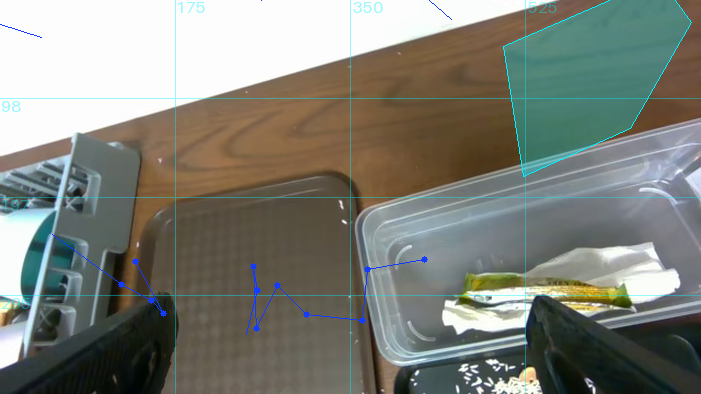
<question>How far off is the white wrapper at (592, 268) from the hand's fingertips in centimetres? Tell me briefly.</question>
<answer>The gap between the jaw tips and the white wrapper at (592, 268) is about 31.5 cm.</answer>
